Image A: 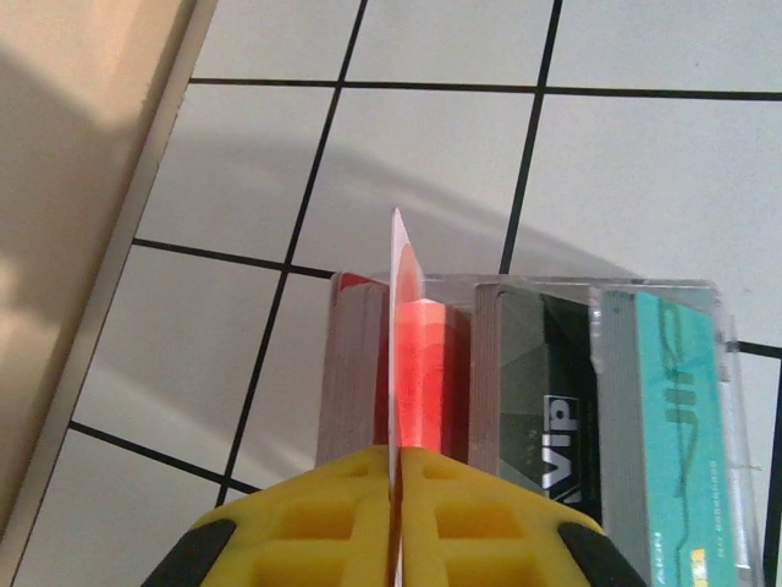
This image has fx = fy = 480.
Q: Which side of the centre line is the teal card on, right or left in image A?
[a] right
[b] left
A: [a]
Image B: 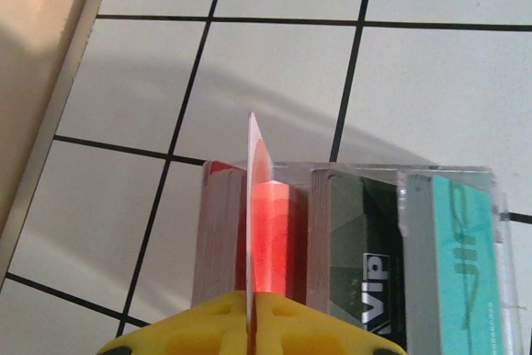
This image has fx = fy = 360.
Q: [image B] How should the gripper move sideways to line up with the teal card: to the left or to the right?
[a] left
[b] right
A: [b]
